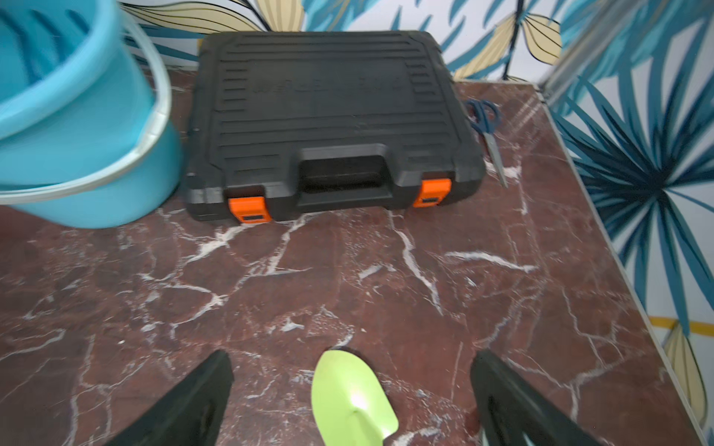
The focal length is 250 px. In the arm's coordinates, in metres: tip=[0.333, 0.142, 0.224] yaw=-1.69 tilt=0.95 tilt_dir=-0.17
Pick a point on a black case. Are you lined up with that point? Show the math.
Black case: at (328, 118)
Going straight down, the gripper lands at: (337, 361)
Error right in the image: about -0.023 m
Error up in the image: about 0.255 m
Image right, in the arm's axes = (cos(yaw), sin(yaw)) = (cos(-1.69), sin(-1.69)) = (-0.119, -0.993)
Image up, in the arm's axes = (-sin(yaw), cos(yaw)) = (0.993, -0.119)
Move = error right * image right + error up * image up = -0.023 * (-0.119, -0.993) + 0.255 * (0.993, -0.119) = (0.256, -0.008) m
Target = tip + move = (0.333, 0.142) + (0.256, -0.008) = (0.589, 0.134) m
Distance to move = sqrt(0.256^2 + (-0.008)^2) = 0.256 m
Lined up (within 0.02 m)? 0.256 >= 0.02, so no
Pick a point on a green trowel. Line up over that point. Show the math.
Green trowel: at (355, 419)
Going straight down, the gripper lands at: (337, 361)
Error right in the image: about 0.020 m
Error up in the image: about -0.049 m
Image right, in the arm's axes = (cos(yaw), sin(yaw)) = (cos(-1.69), sin(-1.69)) = (-0.119, -0.993)
Image up, in the arm's axes = (-sin(yaw), cos(yaw)) = (0.993, -0.119)
Move = error right * image right + error up * image up = 0.020 * (-0.119, -0.993) + (-0.049) * (0.993, -0.119) = (-0.051, -0.014) m
Target = tip + move = (0.333, 0.142) + (-0.051, -0.014) = (0.282, 0.128) m
Distance to move = sqrt((-0.051)^2 + (-0.014)^2) = 0.053 m
Lined up before moving (within 0.02 m)? 0.053 >= 0.02, so no
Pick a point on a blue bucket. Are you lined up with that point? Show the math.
Blue bucket: at (90, 147)
Going straight down, the gripper lands at: (337, 361)
Error right in the image: about -0.223 m
Error up in the image: about 0.150 m
Image right, in the arm's axes = (cos(yaw), sin(yaw)) = (cos(-1.69), sin(-1.69)) = (-0.119, -0.993)
Image up, in the arm's axes = (-sin(yaw), cos(yaw)) = (0.993, -0.119)
Move = error right * image right + error up * image up = -0.223 * (-0.119, -0.993) + 0.150 * (0.993, -0.119) = (0.175, 0.204) m
Target = tip + move = (0.333, 0.142) + (0.175, 0.204) = (0.508, 0.346) m
Distance to move = sqrt(0.175^2 + 0.204^2) = 0.269 m
Lined up (within 0.02 m)? 0.269 >= 0.02, so no
